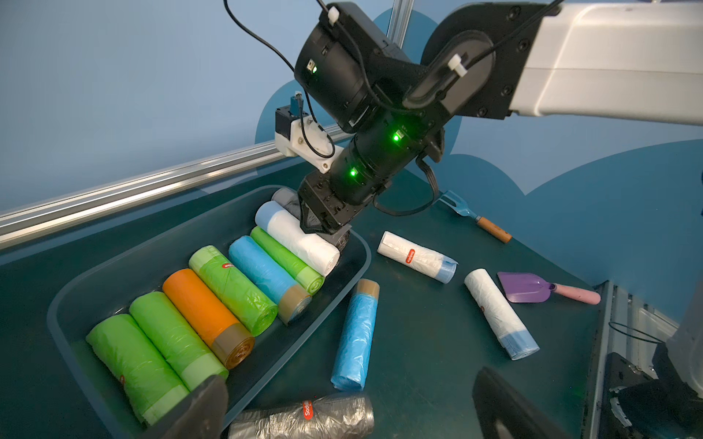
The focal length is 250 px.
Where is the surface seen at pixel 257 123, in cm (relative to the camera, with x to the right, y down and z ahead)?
(-18.6, -22.2, 51.4)

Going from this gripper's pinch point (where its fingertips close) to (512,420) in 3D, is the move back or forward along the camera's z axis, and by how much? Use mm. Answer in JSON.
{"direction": "back", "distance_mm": 24}

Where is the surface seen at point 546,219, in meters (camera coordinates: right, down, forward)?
(0.472, -0.039, 0.577)

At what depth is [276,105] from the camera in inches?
20.47

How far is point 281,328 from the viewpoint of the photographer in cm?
35.4

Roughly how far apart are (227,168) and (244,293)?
0.26 m

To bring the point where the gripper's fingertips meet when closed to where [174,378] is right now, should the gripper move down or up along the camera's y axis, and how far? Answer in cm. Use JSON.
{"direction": "down", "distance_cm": 9.4}

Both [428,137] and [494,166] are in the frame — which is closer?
[428,137]

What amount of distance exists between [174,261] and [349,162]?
303mm

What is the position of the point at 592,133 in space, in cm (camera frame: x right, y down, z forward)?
(47.8, -18.9, 47.6)

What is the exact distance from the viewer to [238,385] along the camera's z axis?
30.1cm

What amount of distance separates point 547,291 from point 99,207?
781 mm

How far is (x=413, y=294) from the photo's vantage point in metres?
0.44

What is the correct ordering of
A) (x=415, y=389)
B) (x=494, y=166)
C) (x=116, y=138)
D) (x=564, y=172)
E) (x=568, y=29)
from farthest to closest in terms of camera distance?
(x=494, y=166) → (x=564, y=172) → (x=116, y=138) → (x=415, y=389) → (x=568, y=29)

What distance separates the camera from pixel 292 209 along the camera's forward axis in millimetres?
402

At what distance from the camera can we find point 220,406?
0.09 m

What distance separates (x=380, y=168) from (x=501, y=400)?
181 mm

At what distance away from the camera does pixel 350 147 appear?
24.5cm

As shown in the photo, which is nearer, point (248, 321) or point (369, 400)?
point (369, 400)

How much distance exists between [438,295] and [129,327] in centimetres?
45.4

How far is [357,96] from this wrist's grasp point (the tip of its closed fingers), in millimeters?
176

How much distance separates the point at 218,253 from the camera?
365 millimetres

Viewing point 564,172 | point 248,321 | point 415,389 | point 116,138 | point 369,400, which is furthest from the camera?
point 564,172

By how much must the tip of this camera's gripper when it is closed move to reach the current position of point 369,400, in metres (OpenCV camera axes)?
(0.026, 0.127, 0.189)

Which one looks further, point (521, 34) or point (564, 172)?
point (564, 172)

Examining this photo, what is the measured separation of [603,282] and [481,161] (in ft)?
1.23

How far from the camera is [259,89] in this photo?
47.7 centimetres
